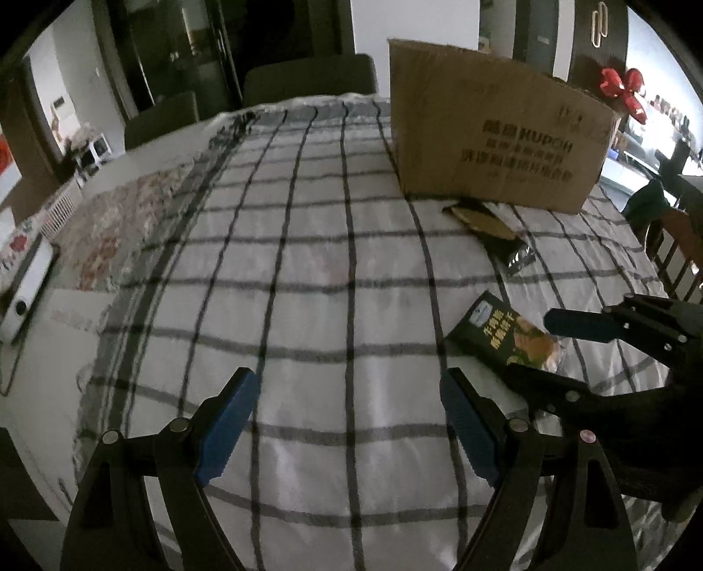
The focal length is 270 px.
<question>What is the true 3D distance from the spot at pixel (242, 349) to the box near (492, 128)? Roughly is fine.</question>
<answer>26 cm or so.</answer>
<question>Which of the spot at pixel (352, 146) and the box near (492, 128) is at the front, depth-wise?</question>
<answer>The box near (492, 128), by the look of it.</answer>
<question>Judging from the image, how far is the spot at pixel (352, 146) from the spot at pixel (221, 265)? Roughly is fine.</question>
<answer>Around 24 cm.</answer>
<question>How long would a straight line from the spot at pixel (516, 315) to the spot at pixel (286, 515) be? Roughly is fine.</question>
<answer>Best guess: 19 cm.</answer>
<question>Which one's nearer, the spot at pixel (516, 315) or the spot at pixel (469, 482)?</question>
<answer>The closer one is the spot at pixel (469, 482).</answer>
<question>is the camera less than 15 cm away from the spot at pixel (221, 265)
Answer yes or no.</question>
<answer>No.</answer>
<question>When you look at this photo, can you tell me which of the two, the spot at pixel (242, 349) or the spot at pixel (411, 166), is positioned farther away from the camera that took it?</question>
<answer>The spot at pixel (411, 166) lies farther out.</answer>
<question>The spot at pixel (286, 515) — depth? Roughly is fine.</question>
<answer>The spot at pixel (286, 515) sits about 11 cm away.</answer>
